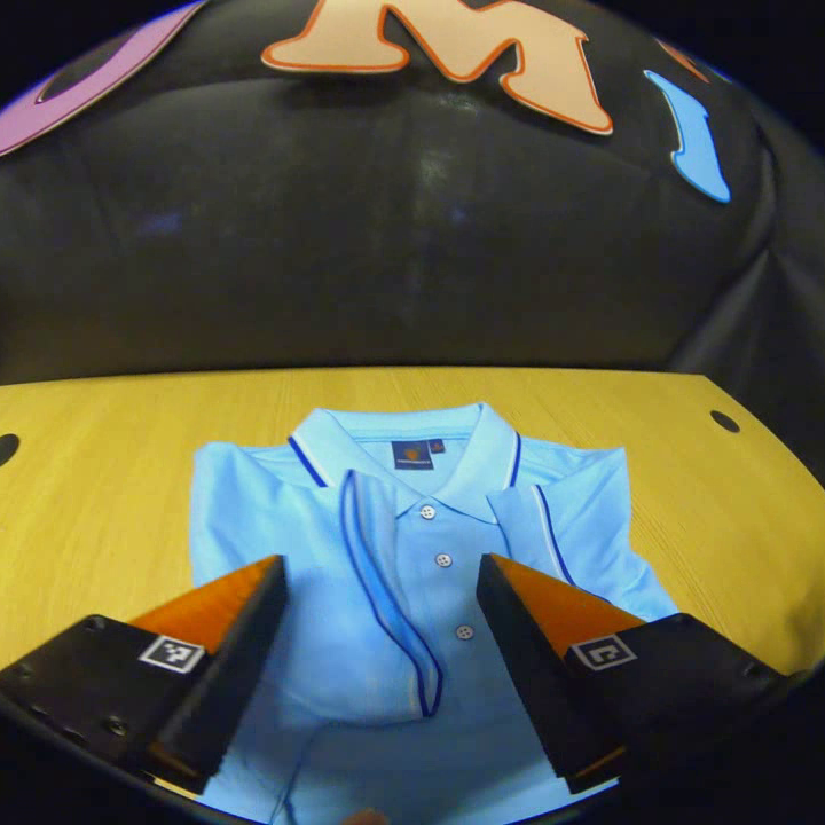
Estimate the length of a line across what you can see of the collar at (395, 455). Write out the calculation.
True span ~ 14.5 cm
Edges: (295, 447), (517, 466)
Span in the image = sqrt((517 - 295)**2 + (466 - 447)**2) = 223 px
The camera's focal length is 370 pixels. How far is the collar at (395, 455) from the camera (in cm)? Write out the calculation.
Depth = focal length * true span / span in the image = 370 * 14.5 / 223 = 24.1 cm
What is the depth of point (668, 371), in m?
0.43
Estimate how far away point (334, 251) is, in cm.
25.9
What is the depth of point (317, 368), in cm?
33.3
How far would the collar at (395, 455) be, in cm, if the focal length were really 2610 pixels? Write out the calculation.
Depth = focal length * true span / span in the image = 2610 * 14.5 / 223 = 169.7 cm
